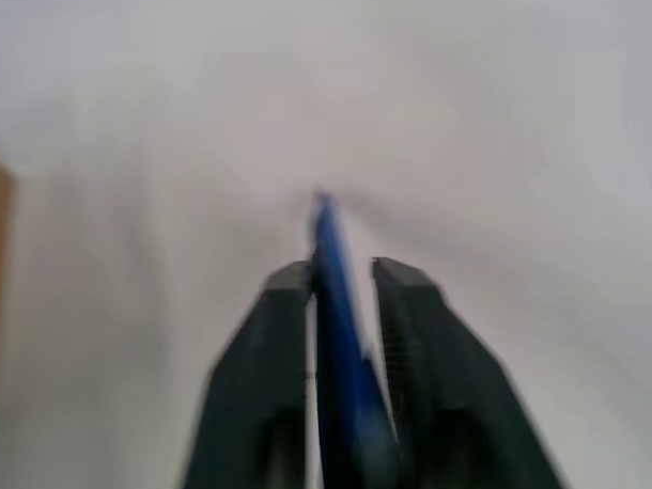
1. Measure the straight-line distance from the blue cutter located at (x=338, y=337) to pixel (x=218, y=371). Report lengths in inches. No need to be exact. Don't use digits.
one inch
2. What's the distance from my viewpoint to the blue cutter located at (x=338, y=337) (inches)? No need to be exact. Don't use digits.
three inches
3. What's the range from the camera to pixel (x=367, y=431) (inches)? No need to be exact. Don't use digits.
three inches
4. So how far is pixel (x=406, y=350) from pixel (x=272, y=322) (inches)? No need to be exact. Don't use digits.
one inch
5. How far from the camera would you say pixel (x=281, y=280) is (inches)? No need to be exact. Don't use digits.
three inches
6. What distance separates pixel (x=272, y=322) from the camera (inches)? No need to be exact. Don't use digits.
three inches
7. Need depth of pixel (x=387, y=331) from the camera. Report lengths in inches. No need to be exact. Don't use digits.
three inches
